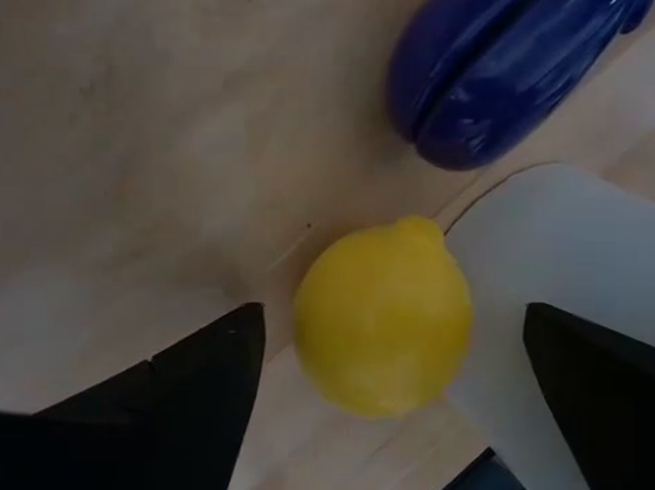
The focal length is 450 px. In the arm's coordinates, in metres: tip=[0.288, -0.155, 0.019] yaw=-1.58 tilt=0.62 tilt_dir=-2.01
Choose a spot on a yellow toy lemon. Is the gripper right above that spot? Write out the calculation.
Yellow toy lemon: at (380, 341)
Spot straight below the gripper: (397, 327)
Gap right in the image ≈ -0.011 m
Gap up in the image ≈ 0.008 m, ignoring height (the point only appears below the landing spot because of the viewpoint)
Image right, in the arm's axes = (cos(yaw), sin(yaw)) = (cos(-1.58), sin(-1.58)) = (-0.009, -1.000)
Image up, in the arm's axes = (-sin(yaw), cos(yaw)) = (1.000, -0.009)
Move = gap right · image right + gap up · image up = -0.011 · (-0.009, -1.000) + 0.008 · (1.000, -0.009) = (0.008, 0.011) m
Goal = tip + move = (0.288, -0.155) + (0.008, 0.011) = (0.296, -0.144) m
Distance to move = √(0.008² + 0.011²) = 0.014 m
Lined up (within 0.02 m)? 0.014 < 0.02, so yes
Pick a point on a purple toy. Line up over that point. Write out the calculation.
Purple toy: at (503, 69)
Spot straight below the gripper: (397, 327)
Gap right in the image ≈ 0.016 m
Gap up in the image ≈ 0.059 m
Image right, in the arm's axes = (cos(yaw), sin(yaw)) = (cos(-1.58), sin(-1.58)) = (-0.009, -1.000)
Image up, in the arm's axes = (-sin(yaw), cos(yaw)) = (1.000, -0.009)
Move = gap right · image right + gap up · image up = 0.016 · (-0.009, -1.000) + 0.059 · (1.000, -0.009) = (0.059, -0.017) m
Goal = tip + move = (0.288, -0.155) + (0.059, -0.017) = (0.347, -0.172) m
Distance to move = √(0.059² + (-0.017)²) = 0.061 m
Lined up before the move (within 0.02 m)? 0.061 ≥ 0.02, so no
